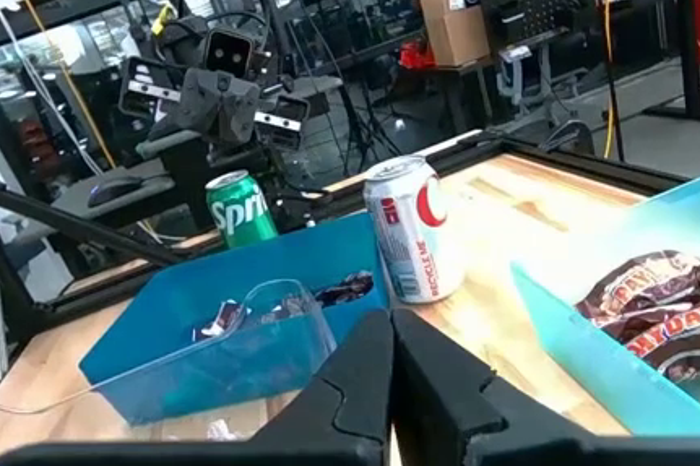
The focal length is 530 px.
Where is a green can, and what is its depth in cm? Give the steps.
Location: (234, 198)
Edges: (213, 219), (265, 200)
Apparent size = √((265 - 213)² + (219 - 200)²) = 55 px
True size ≈ 6.6 cm
Depth = focal length × true size / apparent size = 530 × 6.6 / 55 = 63.6 cm
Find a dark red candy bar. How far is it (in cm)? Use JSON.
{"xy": [665, 278], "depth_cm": 34.9}
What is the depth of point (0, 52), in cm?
343.6
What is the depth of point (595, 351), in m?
0.28
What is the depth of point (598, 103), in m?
3.56
